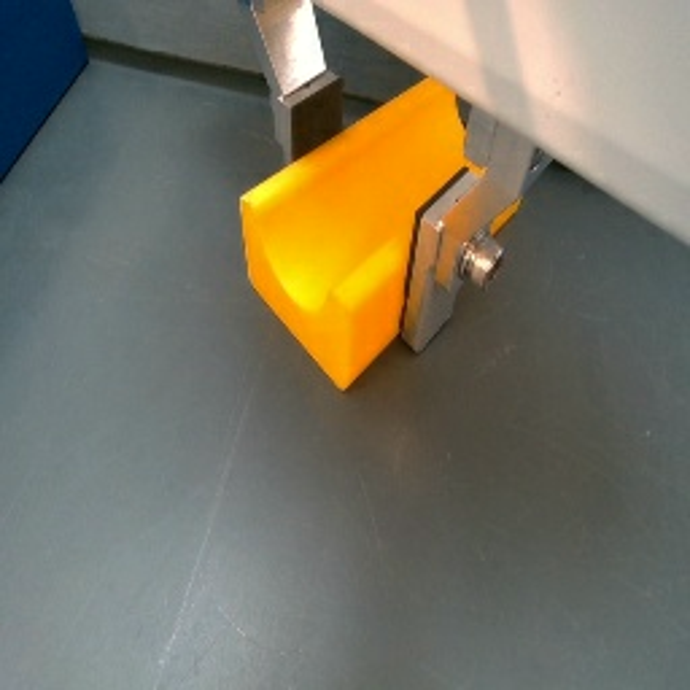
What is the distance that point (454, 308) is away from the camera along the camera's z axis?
14.7cm

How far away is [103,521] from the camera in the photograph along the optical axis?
0.351ft

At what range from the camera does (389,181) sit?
5.95 inches

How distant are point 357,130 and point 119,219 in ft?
0.31

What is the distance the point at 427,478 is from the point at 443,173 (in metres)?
0.09

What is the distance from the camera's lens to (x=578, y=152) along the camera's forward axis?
2.57 inches

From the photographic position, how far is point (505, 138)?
9.5 centimetres

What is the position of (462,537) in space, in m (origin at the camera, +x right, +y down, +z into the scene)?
(0.032, 0.037, 0.109)

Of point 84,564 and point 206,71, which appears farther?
point 206,71

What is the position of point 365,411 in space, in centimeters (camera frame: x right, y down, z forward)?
(0.8, 1.4, 12.6)

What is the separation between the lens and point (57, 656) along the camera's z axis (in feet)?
0.30

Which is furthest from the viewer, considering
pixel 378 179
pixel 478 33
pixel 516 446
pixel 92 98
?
pixel 92 98

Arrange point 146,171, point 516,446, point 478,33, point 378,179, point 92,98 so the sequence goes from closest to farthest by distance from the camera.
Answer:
point 478,33 → point 516,446 → point 378,179 → point 146,171 → point 92,98

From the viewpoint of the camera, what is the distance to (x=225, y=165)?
0.18m

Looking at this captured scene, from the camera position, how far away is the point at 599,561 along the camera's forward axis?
0.351 feet

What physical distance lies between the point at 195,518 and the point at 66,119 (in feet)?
0.55

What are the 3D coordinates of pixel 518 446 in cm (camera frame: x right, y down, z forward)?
(5.3, 2.1, 12.2)

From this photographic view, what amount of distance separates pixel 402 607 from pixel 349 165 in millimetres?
104

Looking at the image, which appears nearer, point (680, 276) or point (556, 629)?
point (556, 629)

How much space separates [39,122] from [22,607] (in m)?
0.16

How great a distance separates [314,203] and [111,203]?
0.290ft

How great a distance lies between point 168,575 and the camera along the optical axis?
4.00 inches

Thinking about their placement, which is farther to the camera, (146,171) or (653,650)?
(146,171)
